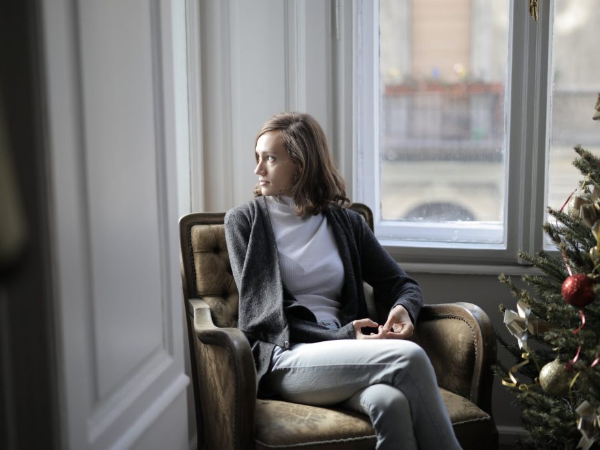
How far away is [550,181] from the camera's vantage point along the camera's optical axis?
2.40 meters

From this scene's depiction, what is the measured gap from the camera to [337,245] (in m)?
2.01

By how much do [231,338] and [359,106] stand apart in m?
1.29

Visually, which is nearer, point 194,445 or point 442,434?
point 442,434

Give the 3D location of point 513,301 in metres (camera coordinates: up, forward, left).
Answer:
(-0.29, 2.39, -0.79)

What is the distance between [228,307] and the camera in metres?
2.01

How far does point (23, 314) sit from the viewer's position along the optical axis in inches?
25.0

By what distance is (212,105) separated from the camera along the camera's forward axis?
8.07 feet

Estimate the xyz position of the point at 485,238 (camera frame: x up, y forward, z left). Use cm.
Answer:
(-5, 250, -72)

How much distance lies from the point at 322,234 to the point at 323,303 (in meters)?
0.22

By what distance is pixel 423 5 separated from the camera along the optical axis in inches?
96.0

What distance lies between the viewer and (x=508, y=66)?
2327mm

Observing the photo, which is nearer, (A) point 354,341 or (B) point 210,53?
(A) point 354,341

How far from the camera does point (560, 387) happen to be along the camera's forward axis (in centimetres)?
144

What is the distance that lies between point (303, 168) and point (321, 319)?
466 mm

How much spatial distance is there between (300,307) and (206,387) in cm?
33

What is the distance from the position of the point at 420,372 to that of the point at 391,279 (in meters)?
0.50

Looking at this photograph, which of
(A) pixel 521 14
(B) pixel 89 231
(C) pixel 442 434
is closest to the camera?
(B) pixel 89 231

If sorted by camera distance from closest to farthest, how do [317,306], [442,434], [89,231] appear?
1. [89,231]
2. [442,434]
3. [317,306]

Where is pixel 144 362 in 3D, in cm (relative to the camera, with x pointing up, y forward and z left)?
(-21, 99, 24)

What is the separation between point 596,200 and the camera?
1.36 m

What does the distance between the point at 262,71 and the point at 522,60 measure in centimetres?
95

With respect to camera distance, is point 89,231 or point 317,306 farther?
point 317,306
